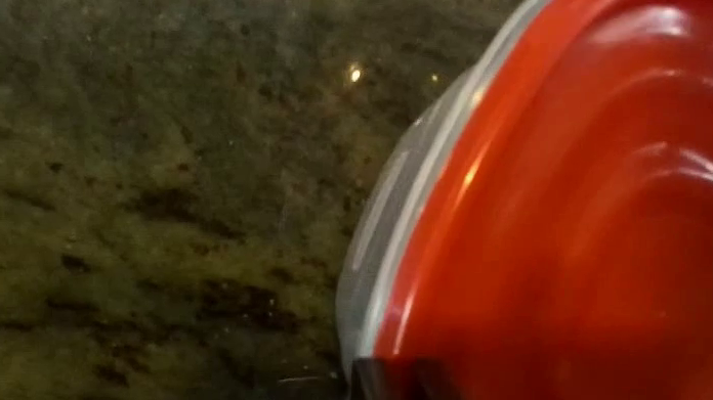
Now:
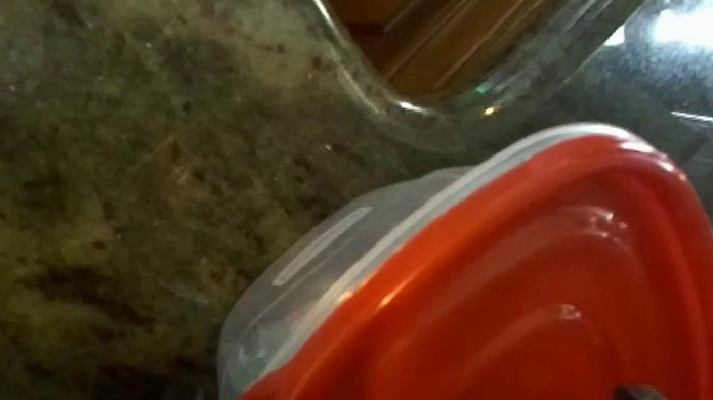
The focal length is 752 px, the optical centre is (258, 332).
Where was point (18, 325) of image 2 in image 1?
[125, 244]
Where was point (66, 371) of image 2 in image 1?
[171, 284]
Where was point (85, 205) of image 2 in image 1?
[165, 132]
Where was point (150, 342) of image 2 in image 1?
[244, 253]
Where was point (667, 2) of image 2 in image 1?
out of view
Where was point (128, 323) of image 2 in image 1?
[221, 237]
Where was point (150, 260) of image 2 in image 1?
[232, 177]
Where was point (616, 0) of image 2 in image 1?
out of view
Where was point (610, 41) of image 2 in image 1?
out of view
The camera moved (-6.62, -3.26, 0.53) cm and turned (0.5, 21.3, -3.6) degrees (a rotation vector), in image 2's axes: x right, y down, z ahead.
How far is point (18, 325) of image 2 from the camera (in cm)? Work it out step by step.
Same point in image 1: (125, 244)
Lens distortion: small
Corrected for the turn = (125, 244) rotated by (-0.5, -21.3, 3.6) degrees = (-192, 219)
Shift in x = -192 - 18 = -210 px
Pixels from centre = -192 - 258 = -450 px
Depth = (focal length × move right - pixels from centre × move ahead) / shift = (752 × (-6.62) - (-450) × 0.53) / (-210) = (-4978.24 - (-238.5)) / (-210) = -4739.74 / (-210) = 22.6 cm
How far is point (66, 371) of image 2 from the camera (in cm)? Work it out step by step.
Same point in image 1: (171, 284)
Lens distortion: small
Corrected for the turn = (171, 284) rotated by (-0.5, -21.3, 3.6) degrees = (-136, 270)
Shift in x = -136 - 66 = -202 px
Pixels from centre = -136 - 258 = -394 px
Depth = (focal length × move right - pixels from centre × move ahead) / shift = (752 × (-6.62) - (-394) × 0.53) / (-202) = (-4978.24 - (-208.82)) / (-202) = -4769.42 / (-202) = 23.6 cm
